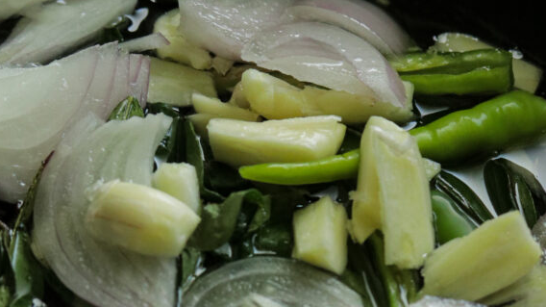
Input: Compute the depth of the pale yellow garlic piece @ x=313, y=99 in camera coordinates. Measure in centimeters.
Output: 30.8 centimeters
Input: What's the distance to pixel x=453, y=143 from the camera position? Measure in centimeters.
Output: 31.1 centimeters
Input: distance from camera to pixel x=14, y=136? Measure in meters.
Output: 0.300 meters
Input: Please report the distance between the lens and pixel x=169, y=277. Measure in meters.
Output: 0.285 meters
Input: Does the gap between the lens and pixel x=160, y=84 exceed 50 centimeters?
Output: Nope
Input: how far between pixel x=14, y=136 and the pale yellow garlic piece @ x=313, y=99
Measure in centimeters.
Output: 6.1 centimeters
